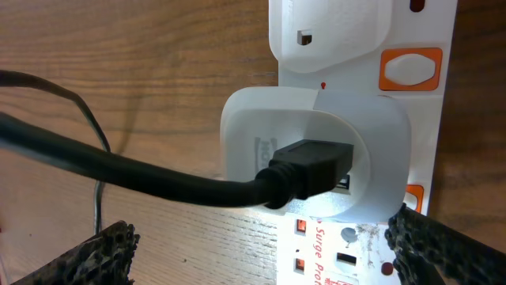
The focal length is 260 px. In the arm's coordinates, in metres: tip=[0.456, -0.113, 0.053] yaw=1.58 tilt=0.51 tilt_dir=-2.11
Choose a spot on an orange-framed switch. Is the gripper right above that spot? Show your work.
Orange-framed switch: at (409, 70)
Where the gripper would land: (297, 184)
Offset right in the image ≈ 0.049 m
Offset up in the image ≈ 0.061 m
Image right, in the arm's axes = (cos(yaw), sin(yaw)) = (cos(1.58), sin(1.58)) = (-0.009, 1.000)
Image up, in the arm's axes = (-sin(yaw), cos(yaw)) = (-1.000, -0.009)
Move = offset right × image right + offset up × image up = 0.049 × (-0.009, 1.000) + 0.061 × (-1.000, -0.009) = (-0.061, 0.048) m
New position = tip + move = (0.456, -0.113) + (-0.061, 0.048) = (0.395, -0.065) m
Length of the move = √((-0.061)² + 0.048²) = 0.078 m
Lined up (within 0.02 m)? 0.078 ≥ 0.02, so no
